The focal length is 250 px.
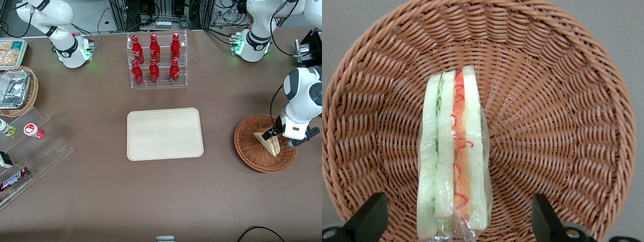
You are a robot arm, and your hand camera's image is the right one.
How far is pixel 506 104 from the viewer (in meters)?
0.26

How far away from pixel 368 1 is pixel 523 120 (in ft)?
0.69

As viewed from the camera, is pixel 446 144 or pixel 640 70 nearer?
pixel 446 144

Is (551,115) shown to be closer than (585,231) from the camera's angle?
No

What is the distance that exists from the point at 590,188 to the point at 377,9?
290mm

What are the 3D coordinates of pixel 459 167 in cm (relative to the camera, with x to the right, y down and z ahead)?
(-1.7, 3.3, 17.5)

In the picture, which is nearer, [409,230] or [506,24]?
[506,24]

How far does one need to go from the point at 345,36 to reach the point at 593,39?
0.825 feet

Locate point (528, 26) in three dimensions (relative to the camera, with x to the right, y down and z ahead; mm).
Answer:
(41, -86, 224)

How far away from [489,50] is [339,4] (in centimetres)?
17.0

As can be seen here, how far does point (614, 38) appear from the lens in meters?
0.27

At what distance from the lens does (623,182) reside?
0.23 m

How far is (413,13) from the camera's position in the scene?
0.21 metres

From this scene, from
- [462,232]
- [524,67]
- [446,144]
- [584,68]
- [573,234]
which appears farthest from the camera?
[524,67]

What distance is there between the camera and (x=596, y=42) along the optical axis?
0.21 meters

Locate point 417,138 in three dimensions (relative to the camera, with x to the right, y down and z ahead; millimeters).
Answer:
(-70, 19, 266)

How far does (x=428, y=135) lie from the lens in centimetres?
19.1

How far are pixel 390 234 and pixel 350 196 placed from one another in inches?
2.27

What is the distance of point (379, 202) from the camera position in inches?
5.34

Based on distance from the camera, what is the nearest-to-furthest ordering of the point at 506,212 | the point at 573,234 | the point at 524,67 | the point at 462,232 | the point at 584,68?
1. the point at 573,234
2. the point at 462,232
3. the point at 584,68
4. the point at 524,67
5. the point at 506,212

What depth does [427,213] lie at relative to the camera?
159 millimetres

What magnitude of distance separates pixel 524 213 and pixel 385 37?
0.23 meters

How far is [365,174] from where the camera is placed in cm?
25.9
